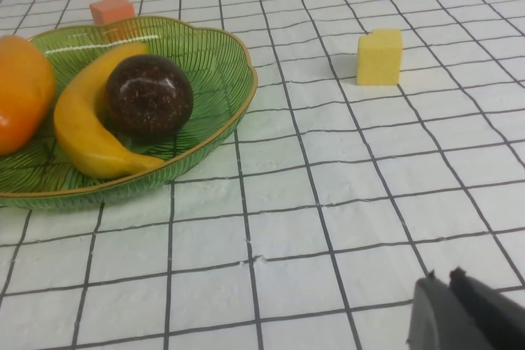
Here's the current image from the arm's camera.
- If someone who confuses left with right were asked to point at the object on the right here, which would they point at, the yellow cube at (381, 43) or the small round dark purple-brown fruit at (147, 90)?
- the small round dark purple-brown fruit
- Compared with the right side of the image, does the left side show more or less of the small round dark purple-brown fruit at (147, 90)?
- more
